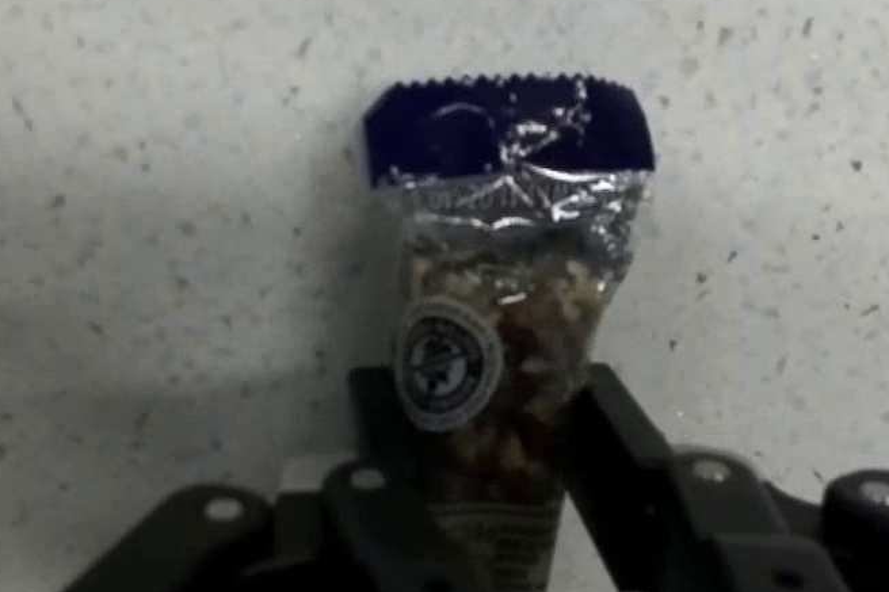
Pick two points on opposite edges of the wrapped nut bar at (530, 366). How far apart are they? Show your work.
Real size ≈ 7.6 cm
Opposite edges: (501, 76), (550, 566)
Size in pixels = √((550 − 501)² + (566 − 76)²) = 492 px
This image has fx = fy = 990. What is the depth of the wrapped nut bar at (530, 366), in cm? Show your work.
Distance from the camera = focal length × real size / size in pixels = 990 × 7.6 / 492 = 15.3 cm
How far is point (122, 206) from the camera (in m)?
0.161
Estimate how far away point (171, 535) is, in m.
0.115
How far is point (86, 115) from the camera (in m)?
0.156
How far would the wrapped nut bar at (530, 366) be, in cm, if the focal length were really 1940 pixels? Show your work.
Distance from the camera = focal length × real size / size in pixels = 1940 × 7.6 / 492 = 30.0 cm
